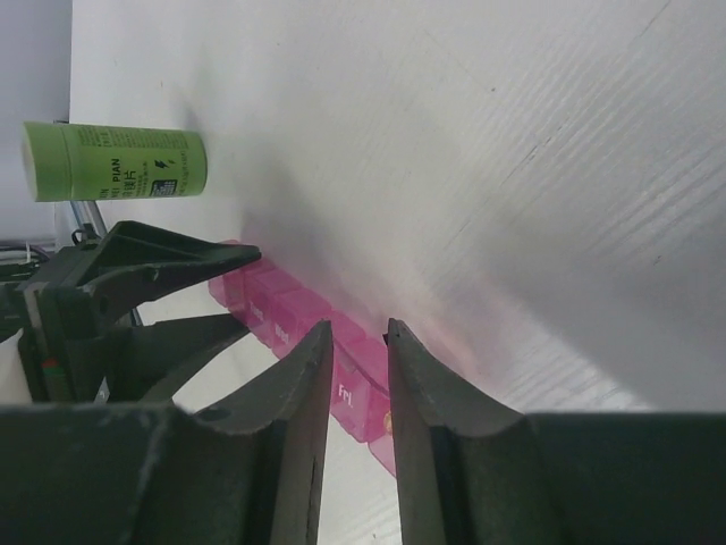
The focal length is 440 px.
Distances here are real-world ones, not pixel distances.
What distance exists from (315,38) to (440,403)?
0.656 ft

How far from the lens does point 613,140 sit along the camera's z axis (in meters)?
0.127

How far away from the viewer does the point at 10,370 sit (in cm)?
16.0

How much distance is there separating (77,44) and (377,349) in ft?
1.979

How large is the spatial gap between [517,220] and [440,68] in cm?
6.5

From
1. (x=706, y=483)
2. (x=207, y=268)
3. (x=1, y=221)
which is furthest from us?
(x=1, y=221)

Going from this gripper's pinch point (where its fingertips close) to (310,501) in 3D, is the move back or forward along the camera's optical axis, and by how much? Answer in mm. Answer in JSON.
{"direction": "back", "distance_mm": 59}

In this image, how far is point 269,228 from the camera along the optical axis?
0.905 feet

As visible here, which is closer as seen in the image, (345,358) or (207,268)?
(345,358)

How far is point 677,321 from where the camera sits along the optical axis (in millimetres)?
122

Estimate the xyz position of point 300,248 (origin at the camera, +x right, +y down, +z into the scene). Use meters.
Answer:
(-0.037, -0.017, 0.253)

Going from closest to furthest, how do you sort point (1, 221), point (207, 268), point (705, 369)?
1. point (705, 369)
2. point (207, 268)
3. point (1, 221)

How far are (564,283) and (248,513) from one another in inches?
4.82

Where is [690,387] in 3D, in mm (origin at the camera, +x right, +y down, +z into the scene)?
(91, 30, 122)

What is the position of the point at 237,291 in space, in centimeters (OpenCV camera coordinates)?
(-7.7, 0.8, 27.0)

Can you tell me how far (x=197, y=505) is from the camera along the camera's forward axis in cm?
4.0

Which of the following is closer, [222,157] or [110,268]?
[110,268]

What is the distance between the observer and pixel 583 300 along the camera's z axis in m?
0.140

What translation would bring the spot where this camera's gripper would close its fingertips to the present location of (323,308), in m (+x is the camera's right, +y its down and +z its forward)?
(-0.020, -0.002, 0.084)

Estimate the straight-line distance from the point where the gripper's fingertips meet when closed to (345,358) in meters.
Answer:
0.051

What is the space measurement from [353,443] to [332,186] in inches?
5.50

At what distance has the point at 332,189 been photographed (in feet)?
0.734

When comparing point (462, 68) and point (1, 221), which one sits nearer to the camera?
point (462, 68)

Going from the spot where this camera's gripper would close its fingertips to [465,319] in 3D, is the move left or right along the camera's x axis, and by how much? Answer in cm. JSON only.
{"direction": "right", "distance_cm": 4.2}

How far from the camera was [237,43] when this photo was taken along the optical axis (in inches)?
10.64

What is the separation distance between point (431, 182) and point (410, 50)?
0.053 metres

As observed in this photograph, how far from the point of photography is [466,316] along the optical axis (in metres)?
0.175
